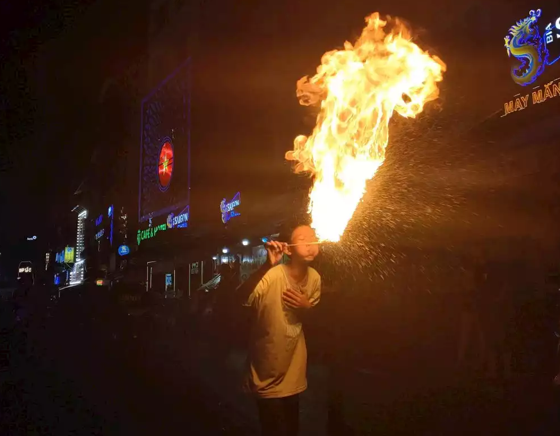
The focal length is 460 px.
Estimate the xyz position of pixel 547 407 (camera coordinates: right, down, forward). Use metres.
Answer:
(3.28, 2.33, 5.66)

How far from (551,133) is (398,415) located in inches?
265

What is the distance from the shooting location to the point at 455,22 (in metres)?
11.9

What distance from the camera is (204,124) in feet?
96.1

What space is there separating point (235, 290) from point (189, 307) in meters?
13.2

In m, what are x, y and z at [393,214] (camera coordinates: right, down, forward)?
(2.85, -0.07, 11.66)

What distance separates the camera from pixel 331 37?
17622 mm

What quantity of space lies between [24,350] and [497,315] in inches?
441

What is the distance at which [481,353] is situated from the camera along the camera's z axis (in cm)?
833

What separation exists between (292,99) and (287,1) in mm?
5098

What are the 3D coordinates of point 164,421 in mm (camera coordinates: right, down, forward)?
(-1428, 2521, 5532)

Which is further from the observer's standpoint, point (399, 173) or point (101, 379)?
point (399, 173)

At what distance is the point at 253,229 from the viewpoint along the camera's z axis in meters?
19.9

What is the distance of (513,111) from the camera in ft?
31.2

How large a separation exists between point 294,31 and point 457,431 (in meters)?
19.4

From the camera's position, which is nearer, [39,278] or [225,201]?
[39,278]

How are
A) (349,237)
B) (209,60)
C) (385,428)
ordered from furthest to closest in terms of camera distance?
(209,60), (349,237), (385,428)

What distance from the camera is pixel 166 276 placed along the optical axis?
3381cm

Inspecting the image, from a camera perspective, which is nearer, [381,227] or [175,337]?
[381,227]

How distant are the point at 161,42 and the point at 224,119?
51.3 ft

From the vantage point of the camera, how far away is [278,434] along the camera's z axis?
3.18m

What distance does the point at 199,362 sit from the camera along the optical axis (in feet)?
31.6

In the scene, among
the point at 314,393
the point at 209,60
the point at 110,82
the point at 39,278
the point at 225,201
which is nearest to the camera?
the point at 314,393
